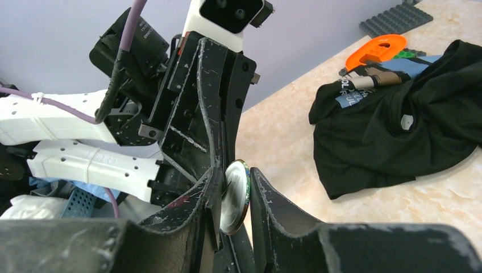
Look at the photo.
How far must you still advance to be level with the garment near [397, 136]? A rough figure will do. 17 cm
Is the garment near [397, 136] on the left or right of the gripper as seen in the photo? right
